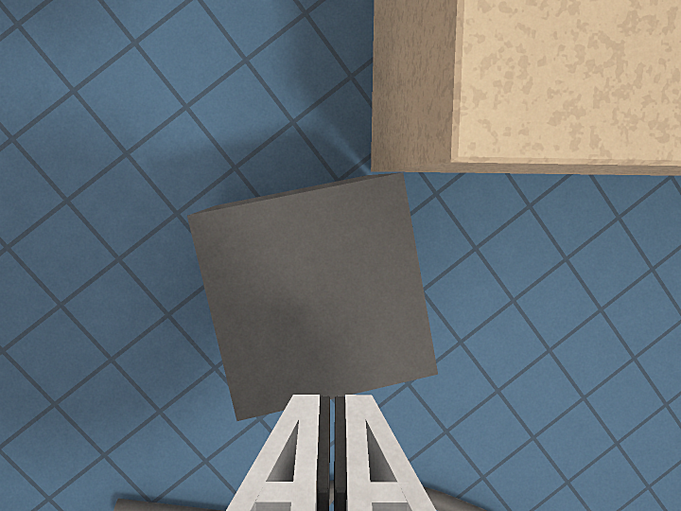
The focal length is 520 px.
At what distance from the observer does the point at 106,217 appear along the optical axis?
0.456 feet

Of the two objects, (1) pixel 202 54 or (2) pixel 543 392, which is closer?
(1) pixel 202 54

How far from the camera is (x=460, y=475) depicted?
0.161 m

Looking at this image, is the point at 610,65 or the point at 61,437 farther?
the point at 61,437

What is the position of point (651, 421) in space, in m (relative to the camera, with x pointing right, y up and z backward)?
(0.099, -0.053, -0.166)

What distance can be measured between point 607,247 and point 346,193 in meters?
0.096

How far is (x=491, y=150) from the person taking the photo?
0.249 feet

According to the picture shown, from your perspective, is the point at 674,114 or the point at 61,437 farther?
the point at 61,437

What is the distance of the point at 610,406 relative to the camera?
0.164 meters

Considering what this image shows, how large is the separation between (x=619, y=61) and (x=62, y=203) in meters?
0.130

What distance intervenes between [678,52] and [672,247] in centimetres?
10.0

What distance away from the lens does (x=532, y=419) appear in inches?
6.36

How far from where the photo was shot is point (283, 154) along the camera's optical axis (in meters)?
0.142

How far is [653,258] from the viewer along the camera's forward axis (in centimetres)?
15.8

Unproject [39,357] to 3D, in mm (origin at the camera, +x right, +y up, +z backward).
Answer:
(-82, -28, -142)

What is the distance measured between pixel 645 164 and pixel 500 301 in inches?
3.16

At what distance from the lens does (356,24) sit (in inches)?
5.49

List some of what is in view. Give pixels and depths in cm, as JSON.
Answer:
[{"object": "block", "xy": [315, 291], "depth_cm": 10.5}]
